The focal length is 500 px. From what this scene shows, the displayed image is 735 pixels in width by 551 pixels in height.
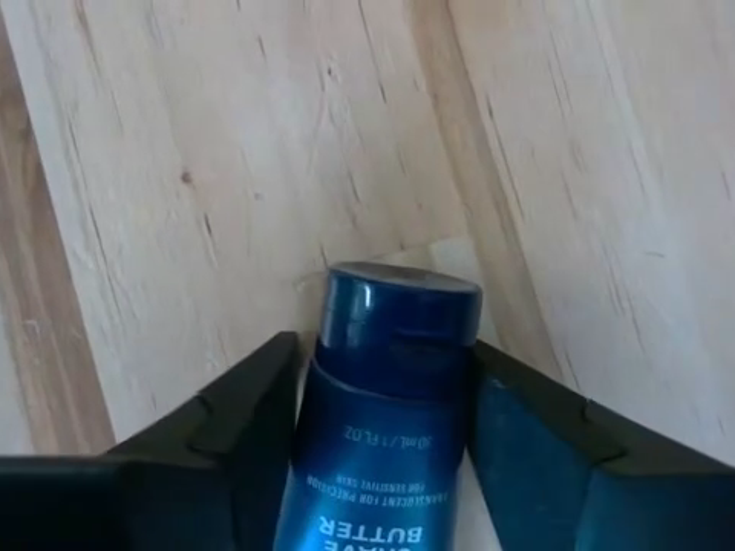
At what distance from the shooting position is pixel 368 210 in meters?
0.11

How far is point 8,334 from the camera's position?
3.86 inches

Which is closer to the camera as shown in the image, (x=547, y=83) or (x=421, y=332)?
(x=421, y=332)

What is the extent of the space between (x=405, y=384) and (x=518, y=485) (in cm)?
2.4

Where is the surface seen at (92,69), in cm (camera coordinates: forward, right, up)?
(10.0, -5.8, 4.3)

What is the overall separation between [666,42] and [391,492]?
0.11 meters

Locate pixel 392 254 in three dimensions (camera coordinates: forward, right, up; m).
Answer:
(0.106, 0.005, 0.004)

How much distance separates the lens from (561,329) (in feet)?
0.36

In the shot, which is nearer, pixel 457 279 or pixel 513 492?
pixel 513 492

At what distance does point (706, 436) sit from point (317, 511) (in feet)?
0.28

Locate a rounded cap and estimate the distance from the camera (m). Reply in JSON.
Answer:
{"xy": [395, 331], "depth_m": 0.087}

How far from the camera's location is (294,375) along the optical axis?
9.7 centimetres

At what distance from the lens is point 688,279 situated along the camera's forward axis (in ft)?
0.37

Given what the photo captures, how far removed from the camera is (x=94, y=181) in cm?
10.0

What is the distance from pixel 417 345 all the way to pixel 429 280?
13mm

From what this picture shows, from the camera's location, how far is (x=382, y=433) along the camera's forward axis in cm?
8.7

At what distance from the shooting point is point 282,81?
0.10m
